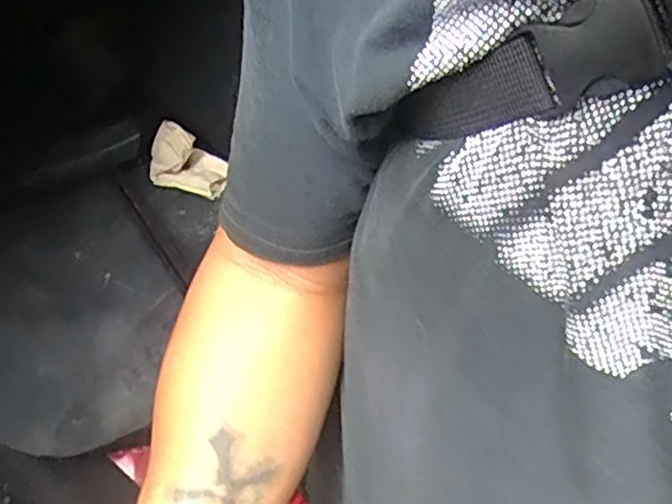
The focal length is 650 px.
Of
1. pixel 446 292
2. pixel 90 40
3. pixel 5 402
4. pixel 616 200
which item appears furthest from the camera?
pixel 90 40

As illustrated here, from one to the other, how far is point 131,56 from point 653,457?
0.96 m

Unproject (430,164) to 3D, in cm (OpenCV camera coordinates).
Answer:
(3.6, -3.3, 24.6)

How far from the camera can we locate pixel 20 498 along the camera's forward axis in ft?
3.38

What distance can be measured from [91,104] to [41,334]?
1.264 ft

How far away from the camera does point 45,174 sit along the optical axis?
0.96 meters

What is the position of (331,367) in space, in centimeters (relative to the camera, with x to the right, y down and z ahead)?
(-0.3, 6.9, 38.5)

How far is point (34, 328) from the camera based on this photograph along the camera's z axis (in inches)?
32.10

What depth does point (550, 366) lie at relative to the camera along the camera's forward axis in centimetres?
24.5

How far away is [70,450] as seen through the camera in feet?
2.51

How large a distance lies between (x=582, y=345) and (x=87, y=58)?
893 millimetres

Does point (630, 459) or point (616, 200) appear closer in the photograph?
point (616, 200)

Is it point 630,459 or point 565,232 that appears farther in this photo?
point 630,459

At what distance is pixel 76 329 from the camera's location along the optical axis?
82.5cm

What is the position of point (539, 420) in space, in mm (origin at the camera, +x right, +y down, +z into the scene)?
(81, 67, 257)

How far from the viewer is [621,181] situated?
20.1 centimetres

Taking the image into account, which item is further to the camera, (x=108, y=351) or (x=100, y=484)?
(x=100, y=484)

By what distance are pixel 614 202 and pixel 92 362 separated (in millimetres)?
710

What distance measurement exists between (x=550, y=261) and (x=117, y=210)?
817 millimetres

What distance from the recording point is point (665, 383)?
21.9cm

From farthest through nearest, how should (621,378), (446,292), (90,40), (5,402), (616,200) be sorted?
(90,40)
(5,402)
(446,292)
(621,378)
(616,200)

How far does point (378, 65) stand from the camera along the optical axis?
0.743 ft
